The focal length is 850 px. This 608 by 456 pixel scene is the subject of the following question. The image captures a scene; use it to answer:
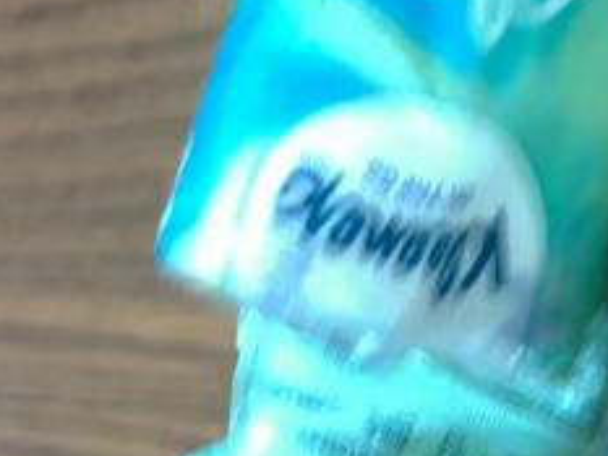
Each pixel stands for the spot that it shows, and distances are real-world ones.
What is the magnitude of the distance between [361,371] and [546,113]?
2.24 inches

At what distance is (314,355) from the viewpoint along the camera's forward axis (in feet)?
0.43

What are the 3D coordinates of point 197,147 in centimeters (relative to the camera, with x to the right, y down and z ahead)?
(-1.1, -0.9, 10.1)

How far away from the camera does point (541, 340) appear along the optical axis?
93mm

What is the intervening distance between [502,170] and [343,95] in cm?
1.9

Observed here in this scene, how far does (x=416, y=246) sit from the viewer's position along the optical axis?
0.09m

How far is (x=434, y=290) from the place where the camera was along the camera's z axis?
3.58 inches

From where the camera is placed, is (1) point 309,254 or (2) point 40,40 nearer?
(1) point 309,254

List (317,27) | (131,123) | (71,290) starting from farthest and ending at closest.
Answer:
(71,290), (131,123), (317,27)

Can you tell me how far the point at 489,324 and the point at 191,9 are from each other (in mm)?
80

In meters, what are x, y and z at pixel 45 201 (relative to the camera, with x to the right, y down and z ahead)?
(-0.047, -0.005, 0.172)

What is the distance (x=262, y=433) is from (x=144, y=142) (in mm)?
55

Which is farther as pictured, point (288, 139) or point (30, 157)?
point (30, 157)

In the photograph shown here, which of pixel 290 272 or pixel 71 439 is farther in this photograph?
pixel 71 439

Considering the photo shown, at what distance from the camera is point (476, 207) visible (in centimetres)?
8.8

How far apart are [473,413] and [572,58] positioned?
59mm

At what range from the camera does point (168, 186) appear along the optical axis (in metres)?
0.16

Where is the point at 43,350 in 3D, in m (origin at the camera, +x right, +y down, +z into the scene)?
(-0.052, 0.026, 0.187)

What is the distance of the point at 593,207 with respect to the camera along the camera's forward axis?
0.09 metres

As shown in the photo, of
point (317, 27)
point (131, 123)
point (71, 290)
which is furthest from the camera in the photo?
point (71, 290)

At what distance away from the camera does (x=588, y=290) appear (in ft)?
0.30

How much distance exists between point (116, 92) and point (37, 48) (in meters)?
0.02

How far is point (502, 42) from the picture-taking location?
8.7cm
